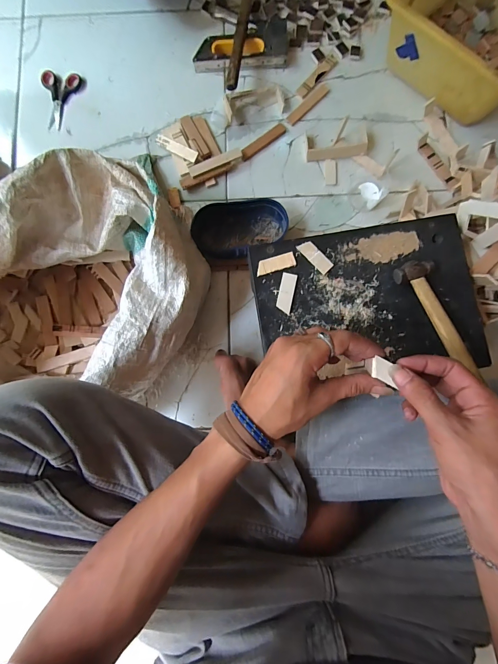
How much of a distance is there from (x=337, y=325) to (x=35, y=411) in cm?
33.1

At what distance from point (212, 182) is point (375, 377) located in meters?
0.449

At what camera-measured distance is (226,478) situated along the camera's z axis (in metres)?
0.275

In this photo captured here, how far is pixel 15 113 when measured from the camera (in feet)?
1.909

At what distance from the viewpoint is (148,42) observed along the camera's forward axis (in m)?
0.603

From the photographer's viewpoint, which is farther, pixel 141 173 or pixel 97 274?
pixel 97 274

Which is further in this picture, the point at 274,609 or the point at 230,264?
the point at 230,264

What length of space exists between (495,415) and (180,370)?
40.9cm

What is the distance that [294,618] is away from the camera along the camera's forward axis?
336mm

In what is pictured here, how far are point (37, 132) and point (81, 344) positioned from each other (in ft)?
1.316

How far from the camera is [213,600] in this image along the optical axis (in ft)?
1.056

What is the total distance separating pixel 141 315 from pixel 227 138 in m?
0.384

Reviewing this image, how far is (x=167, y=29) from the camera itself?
1.983 feet

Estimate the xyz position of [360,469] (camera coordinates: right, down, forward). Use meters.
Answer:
(0.134, 0.166, 0.383)

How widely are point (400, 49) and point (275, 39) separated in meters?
0.218

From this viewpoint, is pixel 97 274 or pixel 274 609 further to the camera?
pixel 97 274

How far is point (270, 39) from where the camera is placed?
1.881ft

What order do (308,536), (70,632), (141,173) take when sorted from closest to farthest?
(70,632)
(308,536)
(141,173)

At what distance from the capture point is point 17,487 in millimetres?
247

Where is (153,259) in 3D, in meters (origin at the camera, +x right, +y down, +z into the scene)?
(-0.125, -0.095, 0.415)

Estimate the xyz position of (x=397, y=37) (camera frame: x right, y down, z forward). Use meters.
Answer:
(0.240, -0.475, 0.512)

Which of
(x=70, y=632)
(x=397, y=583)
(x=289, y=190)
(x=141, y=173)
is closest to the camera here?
(x=70, y=632)

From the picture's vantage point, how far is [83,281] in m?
0.553
